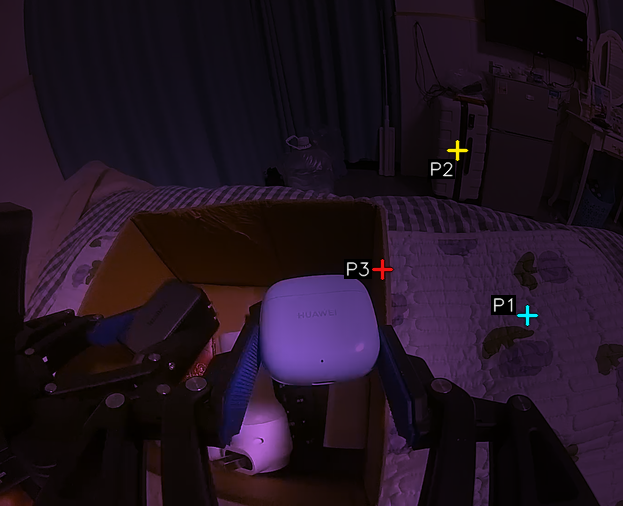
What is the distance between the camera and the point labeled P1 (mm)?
199

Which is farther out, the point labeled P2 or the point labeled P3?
point labeled P2

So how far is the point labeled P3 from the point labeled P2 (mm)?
1450

